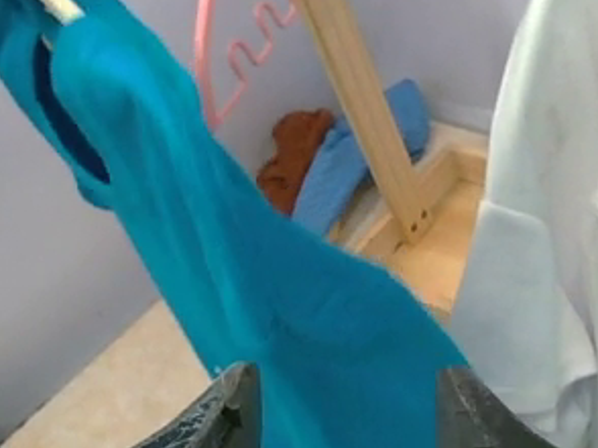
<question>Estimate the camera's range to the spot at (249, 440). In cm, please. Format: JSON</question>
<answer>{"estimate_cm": 12.9}</answer>
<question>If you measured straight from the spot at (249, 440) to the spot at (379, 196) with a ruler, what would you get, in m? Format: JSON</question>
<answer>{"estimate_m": 0.937}</answer>
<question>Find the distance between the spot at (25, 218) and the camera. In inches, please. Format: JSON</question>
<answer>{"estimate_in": 37.9}</answer>
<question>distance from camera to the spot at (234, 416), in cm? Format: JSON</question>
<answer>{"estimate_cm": 11.6}</answer>
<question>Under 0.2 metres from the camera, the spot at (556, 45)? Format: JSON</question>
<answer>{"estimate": false}</answer>
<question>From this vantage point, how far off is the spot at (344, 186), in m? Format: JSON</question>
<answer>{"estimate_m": 1.008}</answer>
